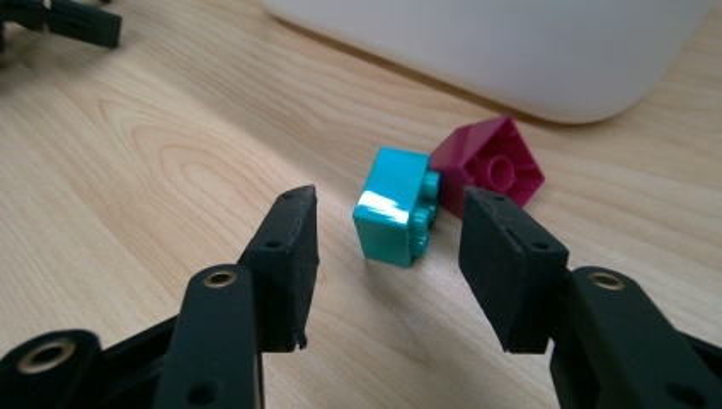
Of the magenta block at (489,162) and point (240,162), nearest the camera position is the magenta block at (489,162).
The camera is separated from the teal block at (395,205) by 123 mm.
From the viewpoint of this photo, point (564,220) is 144 mm away.
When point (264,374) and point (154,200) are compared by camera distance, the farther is point (154,200).
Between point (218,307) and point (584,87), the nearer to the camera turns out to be point (218,307).
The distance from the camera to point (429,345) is 126 mm.
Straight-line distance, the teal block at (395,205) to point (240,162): 99 mm.
